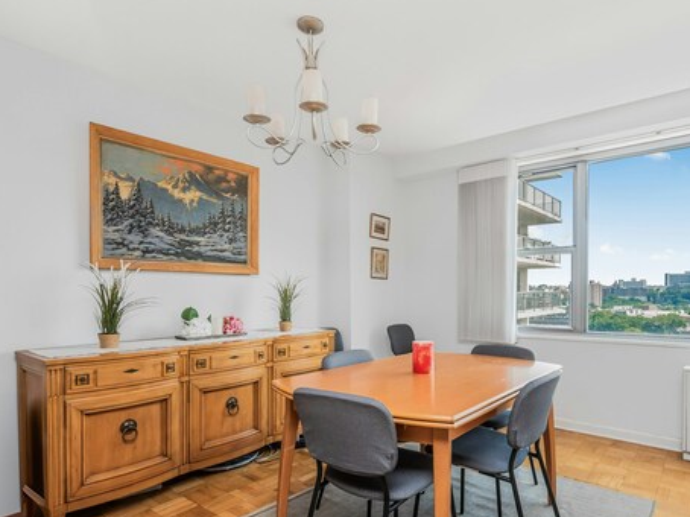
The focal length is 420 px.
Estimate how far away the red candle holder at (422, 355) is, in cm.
222.5
